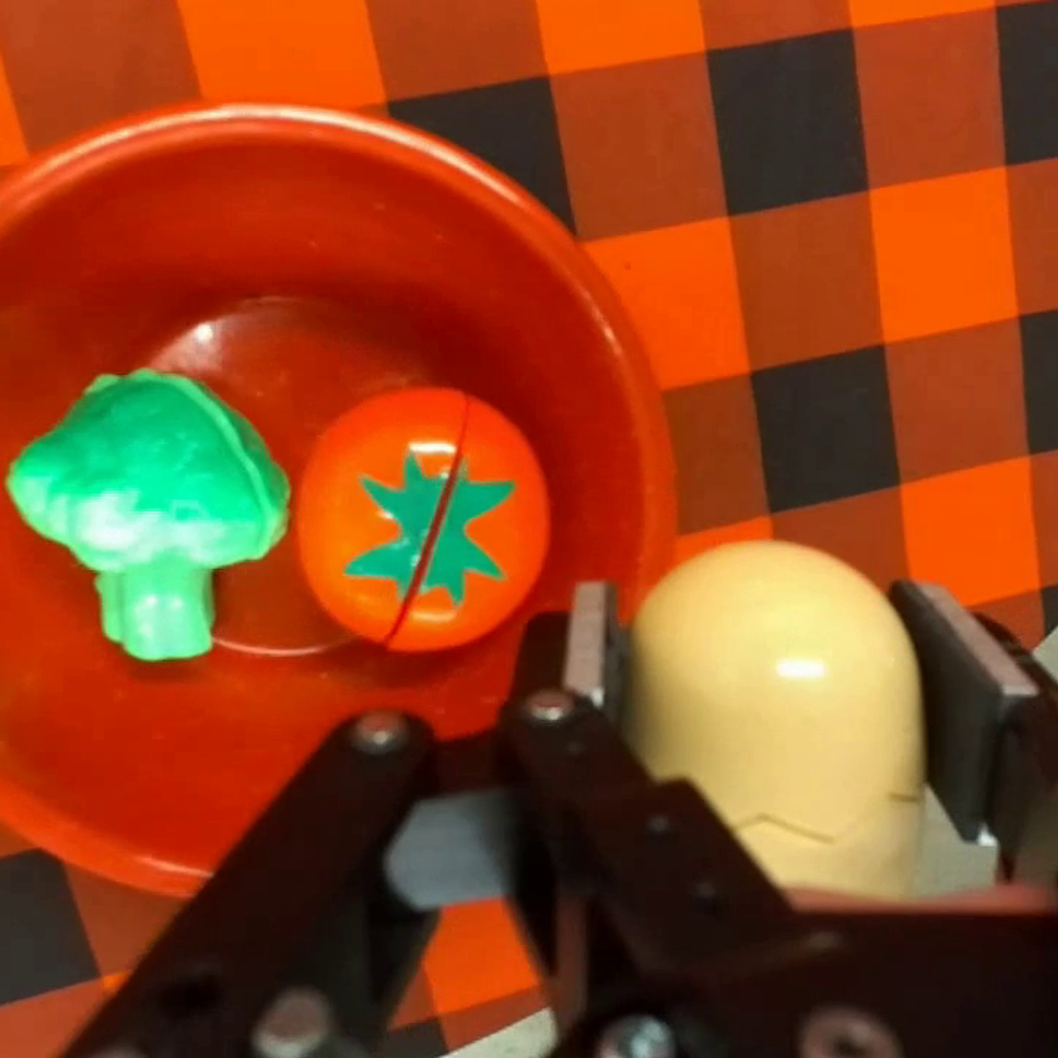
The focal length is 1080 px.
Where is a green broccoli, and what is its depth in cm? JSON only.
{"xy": [149, 482], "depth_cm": 21.7}
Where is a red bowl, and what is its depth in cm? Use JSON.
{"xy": [279, 252], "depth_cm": 24.4}
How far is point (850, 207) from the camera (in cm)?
28.4
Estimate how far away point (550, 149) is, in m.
0.265
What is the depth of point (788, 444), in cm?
29.4
